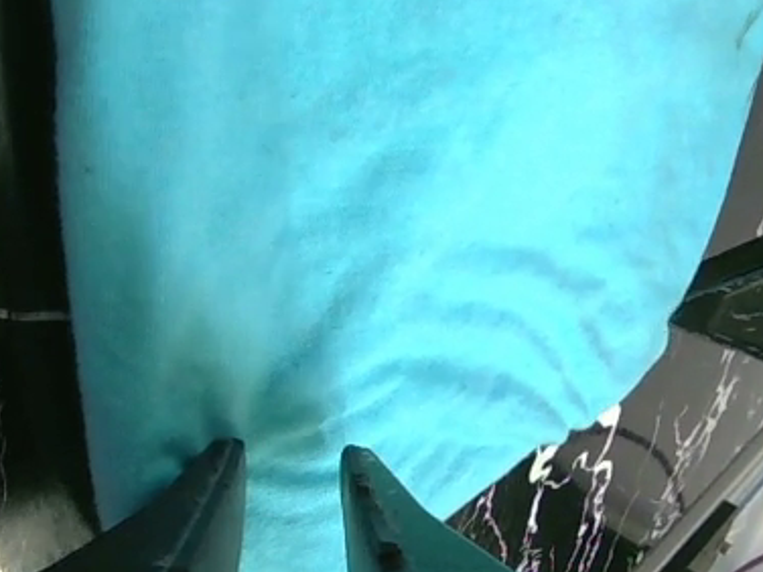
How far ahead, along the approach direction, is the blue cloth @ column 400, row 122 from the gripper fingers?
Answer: approximately 1.5 in
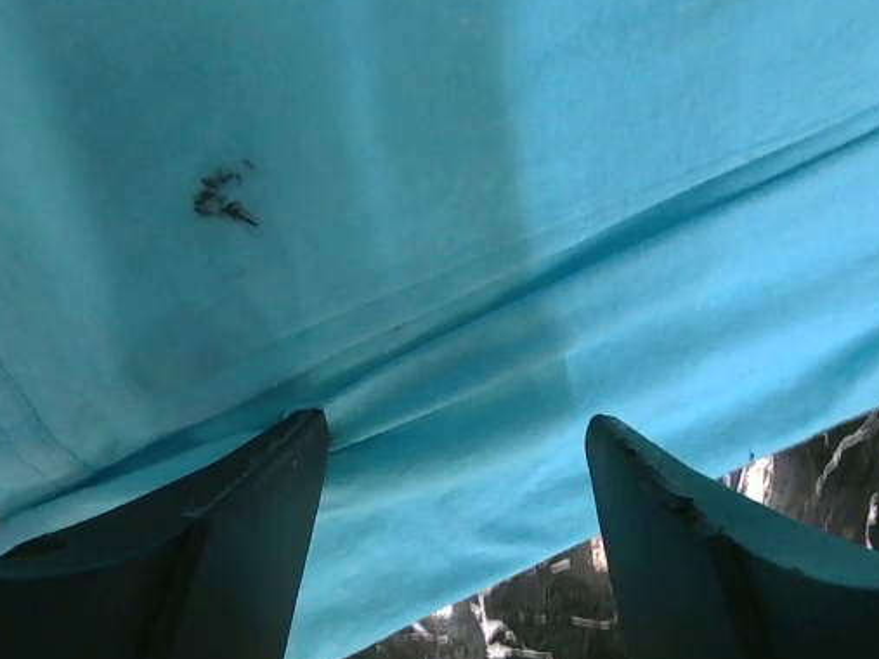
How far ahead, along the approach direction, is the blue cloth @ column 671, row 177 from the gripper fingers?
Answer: approximately 1.6 in
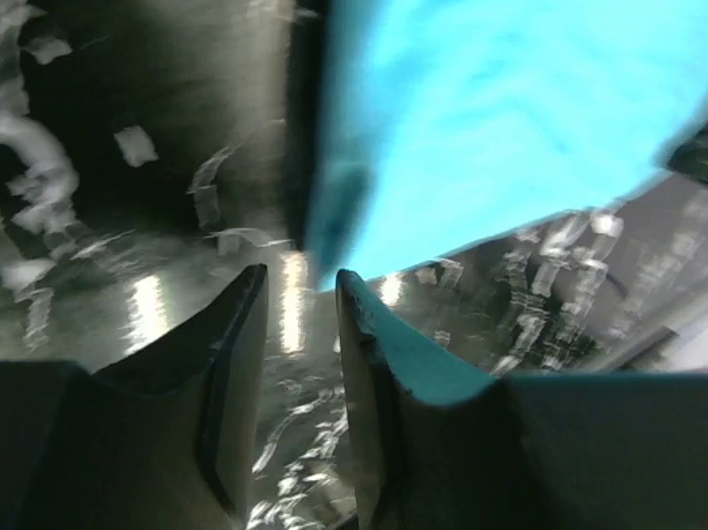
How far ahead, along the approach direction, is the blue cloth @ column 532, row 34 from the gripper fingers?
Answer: approximately 2.1 in
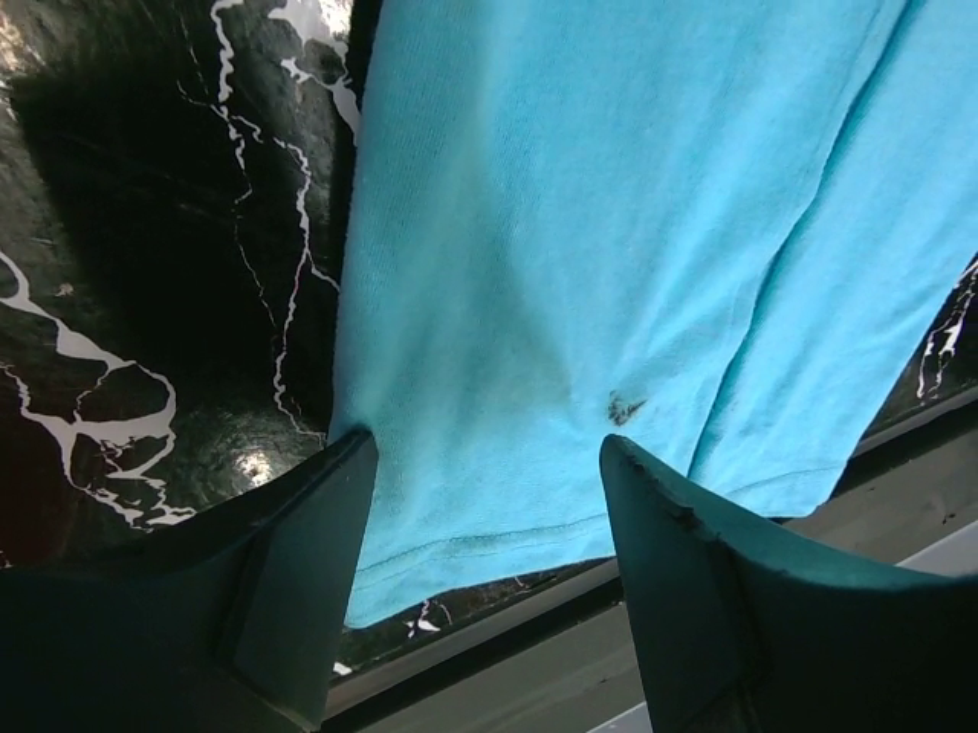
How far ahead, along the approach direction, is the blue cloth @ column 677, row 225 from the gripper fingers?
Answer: approximately 1.5 in
